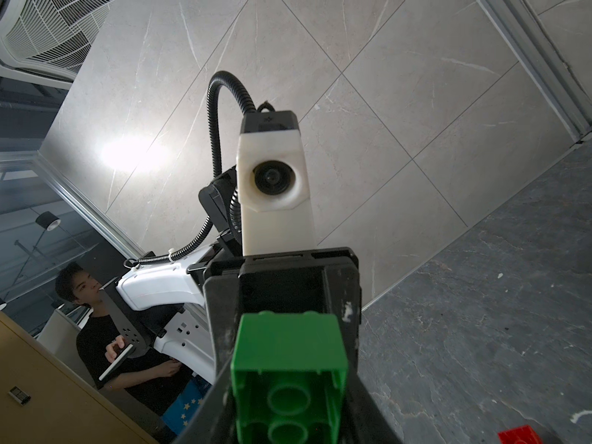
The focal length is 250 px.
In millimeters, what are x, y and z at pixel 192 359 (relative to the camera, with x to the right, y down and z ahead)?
(-170, 209, 403)

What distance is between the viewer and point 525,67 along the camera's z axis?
524 millimetres

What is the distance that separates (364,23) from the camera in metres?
0.537

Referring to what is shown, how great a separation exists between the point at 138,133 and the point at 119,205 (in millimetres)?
214

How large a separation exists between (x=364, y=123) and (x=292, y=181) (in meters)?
0.537

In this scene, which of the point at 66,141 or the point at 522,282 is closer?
the point at 522,282

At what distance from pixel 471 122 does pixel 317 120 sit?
0.350 meters

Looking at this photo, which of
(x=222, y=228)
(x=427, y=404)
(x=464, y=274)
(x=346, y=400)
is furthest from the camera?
(x=464, y=274)

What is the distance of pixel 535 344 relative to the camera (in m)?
0.317

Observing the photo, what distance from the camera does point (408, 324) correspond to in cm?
49.5

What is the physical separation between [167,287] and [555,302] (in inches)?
20.00

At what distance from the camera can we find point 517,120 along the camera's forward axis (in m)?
0.559

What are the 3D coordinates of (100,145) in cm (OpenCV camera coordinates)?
(-53.9, -19.6, 67.5)

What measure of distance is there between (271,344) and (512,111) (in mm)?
730

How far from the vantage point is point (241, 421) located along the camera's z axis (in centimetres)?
6.9

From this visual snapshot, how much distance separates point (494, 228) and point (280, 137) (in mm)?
564

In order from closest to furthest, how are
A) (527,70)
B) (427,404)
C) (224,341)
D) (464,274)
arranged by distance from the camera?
(224,341) → (427,404) → (464,274) → (527,70)

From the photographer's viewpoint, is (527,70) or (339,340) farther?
(527,70)

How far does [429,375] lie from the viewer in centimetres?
39.0

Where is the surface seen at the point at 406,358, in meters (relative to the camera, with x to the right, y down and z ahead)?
(0.196, 0.225, 0.442)

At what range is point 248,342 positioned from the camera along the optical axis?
74mm

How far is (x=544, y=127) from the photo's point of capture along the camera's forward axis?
1.824 ft

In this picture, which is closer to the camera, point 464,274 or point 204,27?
point 464,274
